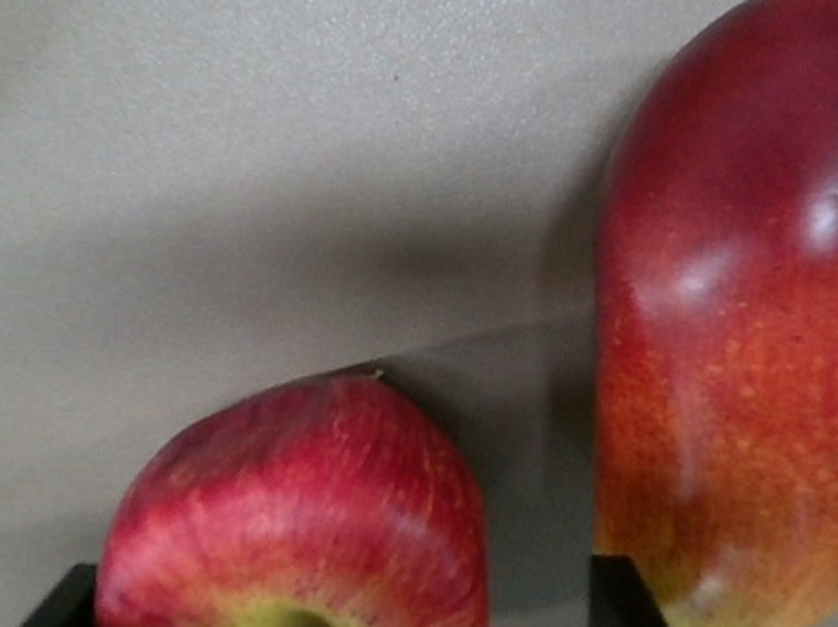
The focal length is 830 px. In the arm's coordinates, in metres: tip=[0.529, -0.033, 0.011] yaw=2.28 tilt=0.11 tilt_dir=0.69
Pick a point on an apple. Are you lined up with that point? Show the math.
Apple: pixel (292, 589)
Where the gripper would land: (356, 579)
Offset right in the image ≈ -0.005 m
Offset up in the image ≈ 0.024 m
Image right, in the arm's axes = (cos(yaw), sin(yaw)) = (cos(2.28), sin(2.28)) = (-0.651, 0.759)
Image up, in the arm's axes = (-sin(yaw), cos(yaw)) = (-0.759, -0.651)
Move = offset right * image right + offset up * image up = -0.005 * (-0.651, 0.759) + 0.024 * (-0.759, -0.651) = (-0.015, -0.019) m
Goal = tip + move = (0.529, -0.033) + (-0.015, -0.019) = (0.514, -0.052) m
Distance to move = sqrt((-0.015)^2 + (-0.019)^2) = 0.024 m
Lined up (within 0.02 m)? 0.024 >= 0.02, so no
